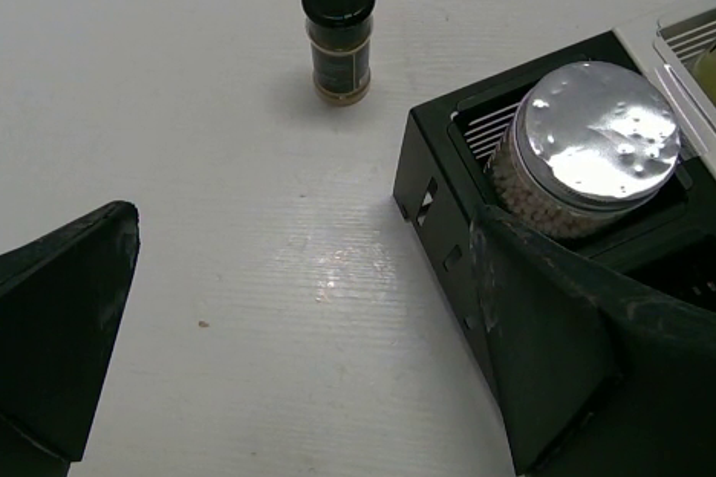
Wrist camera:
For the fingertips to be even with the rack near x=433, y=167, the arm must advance 85 mm.
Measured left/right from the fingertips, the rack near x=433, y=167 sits 55 mm to the right.
